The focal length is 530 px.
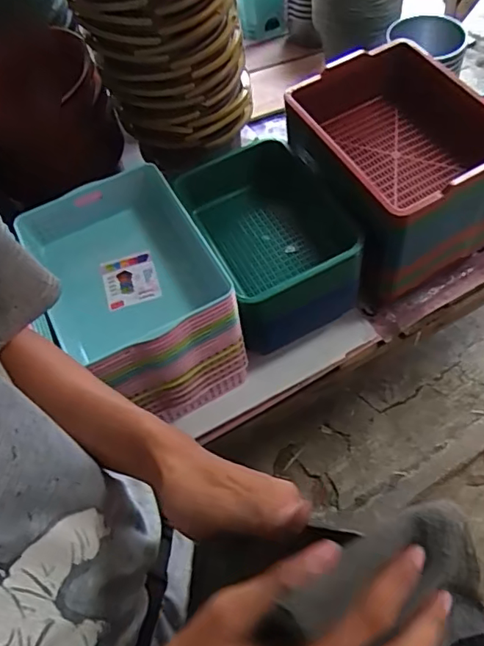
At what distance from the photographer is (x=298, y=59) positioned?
62.43 inches

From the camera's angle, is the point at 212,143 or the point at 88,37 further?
the point at 212,143

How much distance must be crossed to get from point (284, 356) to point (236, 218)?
30.0cm

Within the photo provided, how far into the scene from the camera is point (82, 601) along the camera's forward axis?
379 mm

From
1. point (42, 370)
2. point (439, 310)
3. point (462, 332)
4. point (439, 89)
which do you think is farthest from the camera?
point (462, 332)

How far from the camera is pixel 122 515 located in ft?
1.43

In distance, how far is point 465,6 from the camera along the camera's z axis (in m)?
2.02

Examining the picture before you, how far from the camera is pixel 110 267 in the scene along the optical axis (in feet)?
3.06

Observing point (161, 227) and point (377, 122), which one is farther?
point (377, 122)

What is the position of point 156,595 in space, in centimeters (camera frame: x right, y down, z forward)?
(-7.2, 23.1, 47.6)

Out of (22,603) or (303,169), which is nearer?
(22,603)

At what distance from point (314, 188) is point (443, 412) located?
79.2 cm

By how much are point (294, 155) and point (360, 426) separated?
793mm

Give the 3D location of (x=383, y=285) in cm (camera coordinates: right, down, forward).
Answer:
(27.4, -7.3, 102.3)

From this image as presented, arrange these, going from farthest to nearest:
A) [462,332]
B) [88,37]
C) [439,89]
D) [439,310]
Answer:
[462,332]
[439,310]
[439,89]
[88,37]

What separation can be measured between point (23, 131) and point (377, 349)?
897 mm

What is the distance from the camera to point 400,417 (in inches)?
58.09

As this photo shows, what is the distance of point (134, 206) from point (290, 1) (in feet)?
3.16

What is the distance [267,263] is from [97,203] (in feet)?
1.09

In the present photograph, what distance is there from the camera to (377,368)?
155.1 cm

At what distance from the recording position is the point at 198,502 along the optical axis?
0.33 metres

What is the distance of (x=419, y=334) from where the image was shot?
3.772ft

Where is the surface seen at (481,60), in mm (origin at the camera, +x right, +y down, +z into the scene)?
(1007, -1105, 2132)
